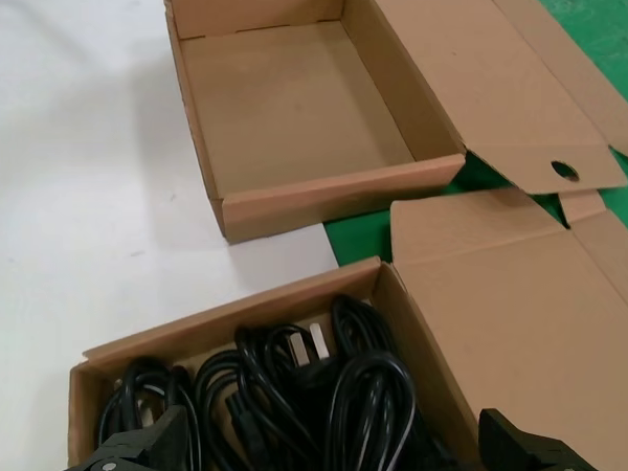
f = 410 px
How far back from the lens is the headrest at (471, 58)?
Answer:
I can't see the headrest here.
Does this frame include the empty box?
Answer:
Yes.
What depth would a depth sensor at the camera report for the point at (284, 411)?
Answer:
22.0cm.
